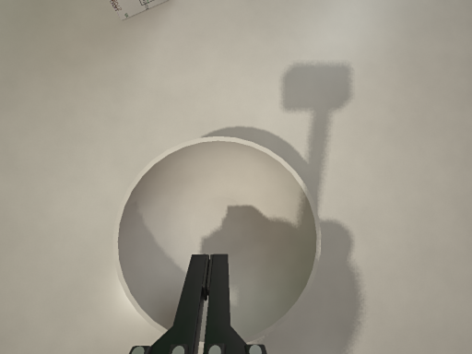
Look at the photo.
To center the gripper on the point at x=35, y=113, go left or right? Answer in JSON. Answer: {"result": "left"}
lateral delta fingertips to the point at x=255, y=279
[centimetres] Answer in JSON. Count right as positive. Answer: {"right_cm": 3.0}
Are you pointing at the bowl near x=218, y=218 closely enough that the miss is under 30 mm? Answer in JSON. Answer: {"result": true}
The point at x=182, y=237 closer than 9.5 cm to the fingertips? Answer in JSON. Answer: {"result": true}
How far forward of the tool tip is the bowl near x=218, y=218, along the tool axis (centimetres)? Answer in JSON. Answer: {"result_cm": 5.7}
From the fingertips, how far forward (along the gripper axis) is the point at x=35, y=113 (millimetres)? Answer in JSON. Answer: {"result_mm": 106}
